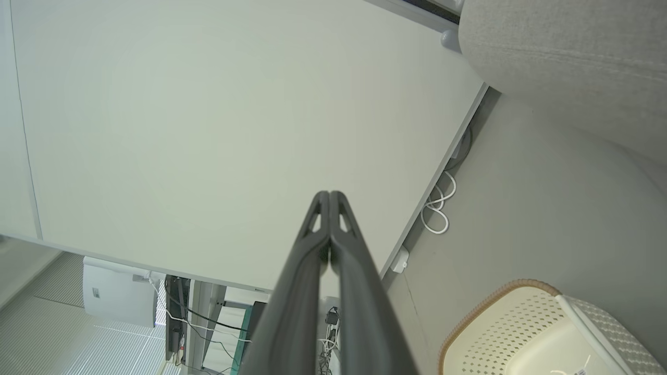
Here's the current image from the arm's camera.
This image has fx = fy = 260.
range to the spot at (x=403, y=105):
69.0cm
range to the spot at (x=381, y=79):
65.6cm
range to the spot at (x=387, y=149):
74.3cm
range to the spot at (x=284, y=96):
66.0cm
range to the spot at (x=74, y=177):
71.5cm
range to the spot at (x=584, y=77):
18.9cm
